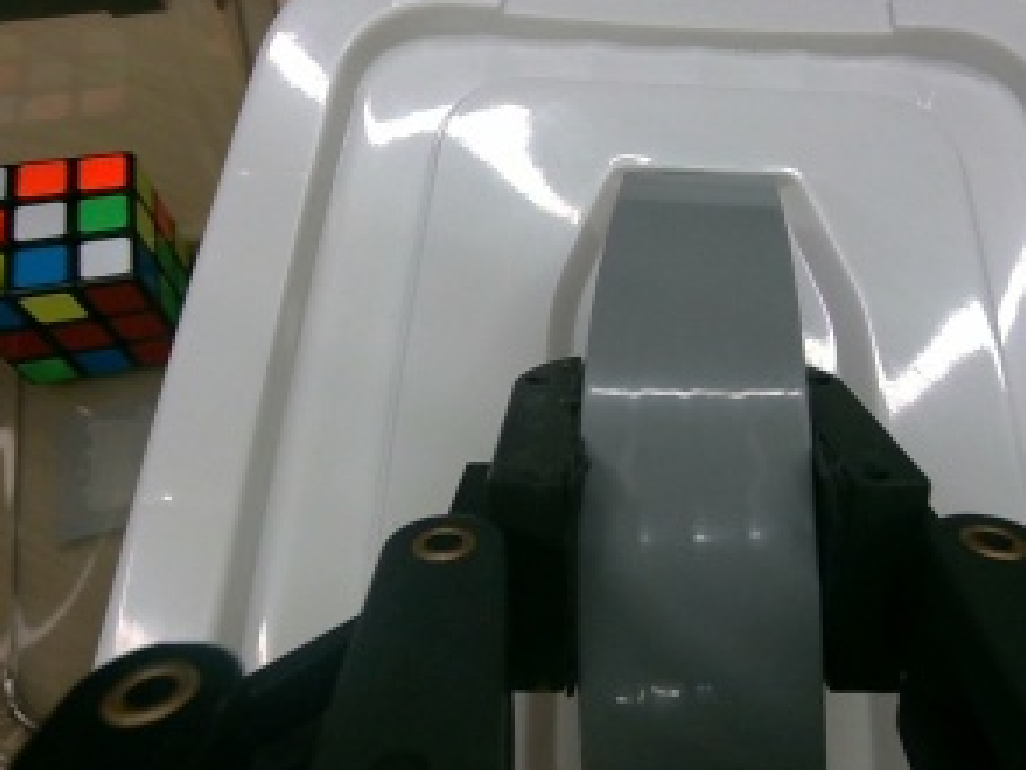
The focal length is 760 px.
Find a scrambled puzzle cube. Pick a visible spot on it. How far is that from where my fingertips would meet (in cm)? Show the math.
Where the fingertips would meet: pixel (664, 414), depth ≈ 11.2 cm
Scrambled puzzle cube: pixel (68, 267), depth ≈ 24.1 cm
Forward = object depth - fingertip depth = 24.1 - 11.2 = 12.9 cm
Right of the fingertips ≈ -18.0 cm
Down from the fingertips ≈ -3.9 cm
Straight-line distance = √(forward² + right² + down²) = √(12.9² + (-18.0)² + (-3.9)²) = 22.5 cm
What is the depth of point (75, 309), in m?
0.249
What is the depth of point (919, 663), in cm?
7.2
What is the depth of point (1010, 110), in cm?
18.5
